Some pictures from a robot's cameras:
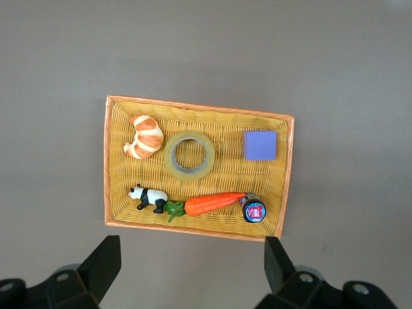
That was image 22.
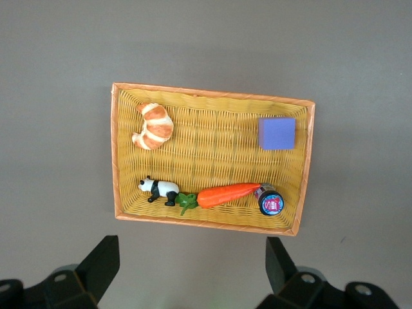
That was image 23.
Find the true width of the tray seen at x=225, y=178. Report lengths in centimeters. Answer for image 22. Roughly 27.6 cm
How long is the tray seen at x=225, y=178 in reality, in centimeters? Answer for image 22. Roughly 39.5 cm
